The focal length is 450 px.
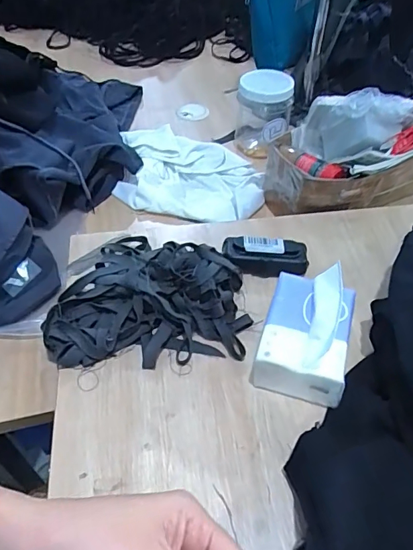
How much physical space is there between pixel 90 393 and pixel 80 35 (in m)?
1.142

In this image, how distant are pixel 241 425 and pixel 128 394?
0.119 m

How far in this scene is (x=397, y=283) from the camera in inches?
18.87

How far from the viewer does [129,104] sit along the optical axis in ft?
3.046

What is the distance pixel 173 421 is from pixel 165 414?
11 mm

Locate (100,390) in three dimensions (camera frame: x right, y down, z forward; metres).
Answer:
(-0.110, 0.120, 0.468)

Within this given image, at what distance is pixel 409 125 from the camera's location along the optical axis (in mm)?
672

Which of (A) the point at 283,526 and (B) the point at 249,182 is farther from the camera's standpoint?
(B) the point at 249,182

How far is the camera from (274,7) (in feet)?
2.595

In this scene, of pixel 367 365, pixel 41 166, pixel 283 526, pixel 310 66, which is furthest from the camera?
pixel 310 66

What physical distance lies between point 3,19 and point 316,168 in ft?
3.441

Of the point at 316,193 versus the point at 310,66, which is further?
the point at 310,66

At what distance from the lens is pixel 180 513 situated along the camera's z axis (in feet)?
0.759

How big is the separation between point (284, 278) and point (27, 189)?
381 millimetres

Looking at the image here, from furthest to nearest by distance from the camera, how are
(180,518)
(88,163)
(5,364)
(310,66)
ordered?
(310,66) > (88,163) > (5,364) > (180,518)

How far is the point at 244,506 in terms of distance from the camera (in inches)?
15.60

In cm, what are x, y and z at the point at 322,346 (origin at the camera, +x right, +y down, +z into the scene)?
(10.9, 6.7, 42.7)

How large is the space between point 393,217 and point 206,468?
0.437 m

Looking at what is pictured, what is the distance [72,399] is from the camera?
46.0cm

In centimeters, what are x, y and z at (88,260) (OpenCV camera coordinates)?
(-15.2, -1.8, 58.2)

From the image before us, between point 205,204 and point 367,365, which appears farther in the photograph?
point 205,204

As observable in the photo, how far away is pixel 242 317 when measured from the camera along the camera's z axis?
1.681ft

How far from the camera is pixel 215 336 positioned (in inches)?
19.89
